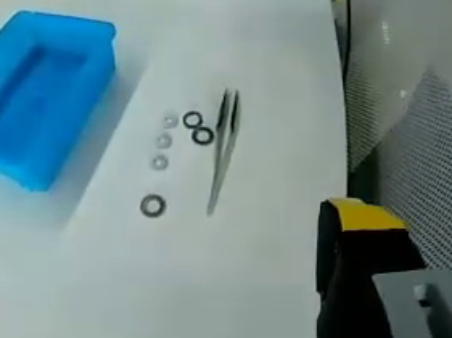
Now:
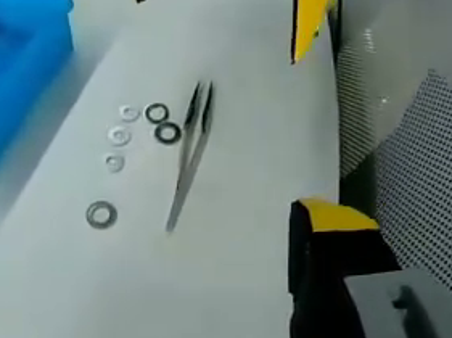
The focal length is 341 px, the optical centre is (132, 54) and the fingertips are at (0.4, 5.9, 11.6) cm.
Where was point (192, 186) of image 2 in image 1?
[226, 179]
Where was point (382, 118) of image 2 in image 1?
[383, 117]
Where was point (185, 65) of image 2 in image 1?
[214, 74]
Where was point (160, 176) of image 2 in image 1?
[198, 172]
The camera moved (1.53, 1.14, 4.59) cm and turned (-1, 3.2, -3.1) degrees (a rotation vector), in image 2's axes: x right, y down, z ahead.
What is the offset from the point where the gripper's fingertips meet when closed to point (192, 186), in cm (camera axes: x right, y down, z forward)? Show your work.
Match in image 1: (226, 179)
Lens distortion: too large to triangulate
Depth by eye: about 20.6 cm
Right of the camera: about 3.9 cm
Down from the camera: about 8.5 cm
From the fingertips = (right, down, depth) - fingertips = (3.9, 8.5, 20.6) - (0.4, 5.9, 11.6) = (3.5, 2.6, 9.0) cm
Is that point where the fingertips would close? no
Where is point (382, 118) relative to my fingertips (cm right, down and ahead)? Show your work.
Match in image 1: (383, 117)
Lens distortion: too large to triangulate
Depth by eye: about 21.9 cm
Right of the camera: about 20.3 cm
Down from the camera: about 5.2 cm
From the fingertips = (right, down, depth) - fingertips = (20.3, 5.2, 21.9) - (0.4, 5.9, 11.6) = (19.9, -0.7, 10.3) cm
Is that point where the fingertips would close? no
